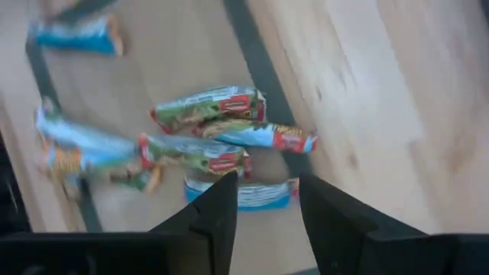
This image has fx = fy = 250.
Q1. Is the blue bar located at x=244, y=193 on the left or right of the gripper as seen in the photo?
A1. left

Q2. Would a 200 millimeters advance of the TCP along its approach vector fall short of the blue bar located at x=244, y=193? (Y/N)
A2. N

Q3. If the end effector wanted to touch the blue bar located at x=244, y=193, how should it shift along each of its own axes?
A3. left 12 millimeters / down 84 millimeters / forward 121 millimeters

